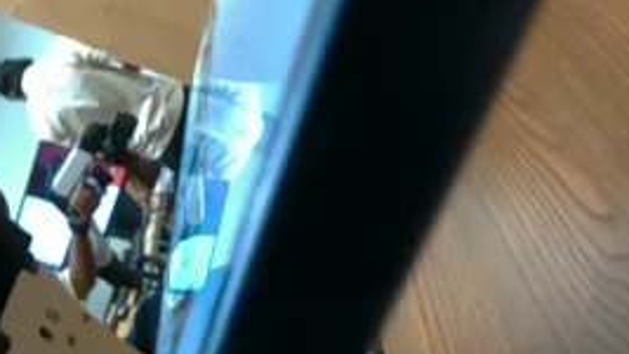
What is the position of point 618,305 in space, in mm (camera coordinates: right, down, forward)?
(172, 72, 461)

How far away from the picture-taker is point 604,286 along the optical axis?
0.476m

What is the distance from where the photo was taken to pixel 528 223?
57.0 cm

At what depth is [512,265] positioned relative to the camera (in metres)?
0.573

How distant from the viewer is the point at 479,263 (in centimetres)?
61.7

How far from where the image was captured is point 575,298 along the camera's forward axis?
0.495 m

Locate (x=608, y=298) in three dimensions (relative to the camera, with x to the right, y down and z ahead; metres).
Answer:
(0.170, 0.069, 0.468)

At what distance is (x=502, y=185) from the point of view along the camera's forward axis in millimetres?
618

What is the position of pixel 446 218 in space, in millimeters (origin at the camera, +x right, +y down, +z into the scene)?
(114, 35, 693)

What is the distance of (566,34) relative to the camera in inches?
23.55

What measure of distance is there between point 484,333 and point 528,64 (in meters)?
0.220

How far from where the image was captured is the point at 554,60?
602mm

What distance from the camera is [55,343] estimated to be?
386mm
